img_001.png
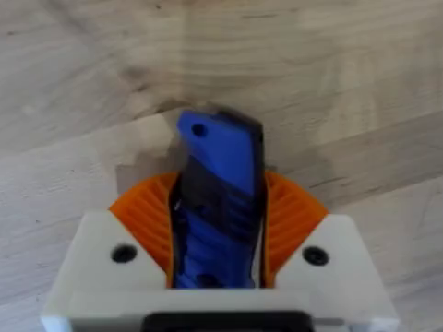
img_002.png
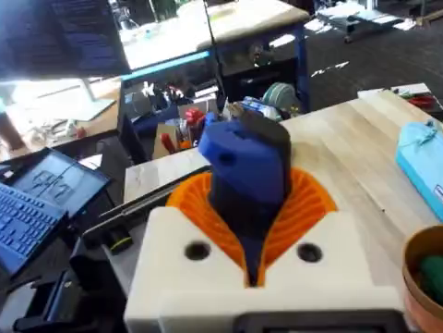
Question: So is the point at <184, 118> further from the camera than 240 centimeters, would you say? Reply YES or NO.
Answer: NO.

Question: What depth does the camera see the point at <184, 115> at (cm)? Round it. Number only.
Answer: 164

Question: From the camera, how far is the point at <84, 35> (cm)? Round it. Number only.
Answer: 146

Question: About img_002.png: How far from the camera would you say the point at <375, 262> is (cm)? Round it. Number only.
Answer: 58

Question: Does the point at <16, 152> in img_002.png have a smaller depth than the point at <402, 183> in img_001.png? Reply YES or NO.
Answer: NO.

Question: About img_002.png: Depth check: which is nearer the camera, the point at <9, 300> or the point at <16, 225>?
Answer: point at <9, 300>

